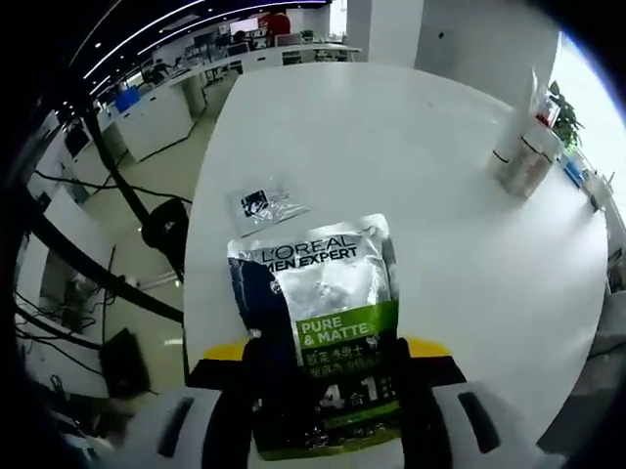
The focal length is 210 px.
estimated depth of the white table at pixel [430, 245] = 14.5 centimetres
estimated depth of the surface at [361, 405] = 8.4 centimetres
range the white table at pixel [430, 245] to the small sachet at pixel [266, 202] = 13.6 centimetres
distance between the surface at [322, 413] and the surface at [365, 324] = 5.6 centimetres
the small sachet at pixel [266, 202] camera range = 16.5 centimetres
